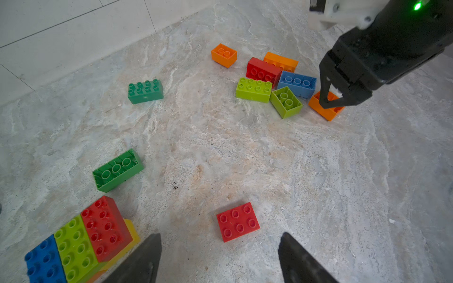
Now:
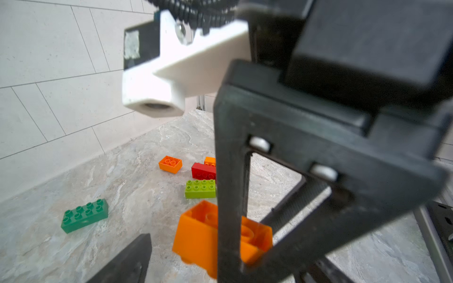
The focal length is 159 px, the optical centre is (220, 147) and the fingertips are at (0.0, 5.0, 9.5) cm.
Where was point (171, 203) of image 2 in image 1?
[220, 98]
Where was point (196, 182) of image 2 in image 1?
[250, 81]
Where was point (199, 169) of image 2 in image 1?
[257, 66]
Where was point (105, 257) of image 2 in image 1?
[163, 130]
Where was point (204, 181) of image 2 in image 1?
[260, 82]
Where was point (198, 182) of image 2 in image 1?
[253, 82]
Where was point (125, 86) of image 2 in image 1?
out of view
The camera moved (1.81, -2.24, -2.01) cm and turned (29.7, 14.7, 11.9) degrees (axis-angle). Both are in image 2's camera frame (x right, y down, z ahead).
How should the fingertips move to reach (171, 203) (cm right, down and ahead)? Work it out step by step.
In image 1: (220, 98)
Lens distortion: small, but non-square pixels can throw off triangulation
Depth ≈ 31.6 cm
Right of the camera ≈ -9.7 cm
Down from the camera ≈ 10.4 cm
Offset = (right, down, depth) - fingertips = (-9.7, 10.4, 31.6) - (0.0, 5.0, 9.5) = (-9.7, 5.4, 22.1) cm
Between the fingers? no
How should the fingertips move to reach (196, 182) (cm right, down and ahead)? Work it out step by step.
In image 1: (250, 81)
Lens distortion: small, but non-square pixels can throw off triangulation
Depth ≈ 33.4 cm
Right of the camera ≈ -5.1 cm
Down from the camera ≈ 6.8 cm
Offset = (right, down, depth) - fingertips = (-5.1, 6.8, 33.4) - (0.0, 5.0, 9.5) = (-5.1, 1.8, 23.9) cm
Between the fingers? no
